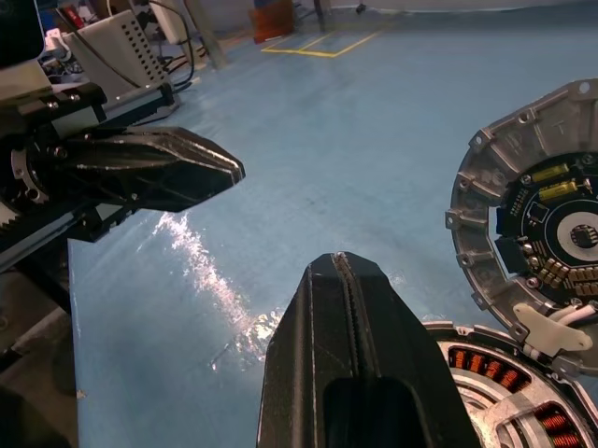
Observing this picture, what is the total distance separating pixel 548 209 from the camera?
128 millimetres

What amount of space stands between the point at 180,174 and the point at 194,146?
0.45 inches

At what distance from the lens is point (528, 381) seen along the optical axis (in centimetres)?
13.8

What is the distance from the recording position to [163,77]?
2.376 ft

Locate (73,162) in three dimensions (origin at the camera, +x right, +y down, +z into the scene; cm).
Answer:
(-8.6, -2.4, 14.3)

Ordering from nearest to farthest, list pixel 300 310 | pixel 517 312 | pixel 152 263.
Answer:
1. pixel 300 310
2. pixel 517 312
3. pixel 152 263

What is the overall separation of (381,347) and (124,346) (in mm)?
259

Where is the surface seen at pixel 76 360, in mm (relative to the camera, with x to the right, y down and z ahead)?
(-166, 104, 279)

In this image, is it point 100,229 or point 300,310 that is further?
point 100,229

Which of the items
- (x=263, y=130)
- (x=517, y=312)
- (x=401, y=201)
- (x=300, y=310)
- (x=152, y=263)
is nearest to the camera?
(x=300, y=310)

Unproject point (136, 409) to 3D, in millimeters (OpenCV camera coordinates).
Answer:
(-96, 113, 223)

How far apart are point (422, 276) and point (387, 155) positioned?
15.5cm

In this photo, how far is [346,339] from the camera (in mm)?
66

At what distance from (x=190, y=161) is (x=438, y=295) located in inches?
6.46

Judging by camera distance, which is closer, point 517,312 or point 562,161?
point 562,161

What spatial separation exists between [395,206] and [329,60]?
1.553 feet

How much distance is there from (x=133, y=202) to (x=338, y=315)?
109 mm

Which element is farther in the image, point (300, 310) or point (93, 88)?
point (93, 88)

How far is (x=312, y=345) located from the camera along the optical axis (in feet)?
0.211

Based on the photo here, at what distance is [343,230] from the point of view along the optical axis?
291mm

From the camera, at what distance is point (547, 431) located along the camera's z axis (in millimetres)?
127

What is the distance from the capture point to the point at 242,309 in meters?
0.258

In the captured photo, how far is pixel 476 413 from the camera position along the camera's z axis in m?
0.137
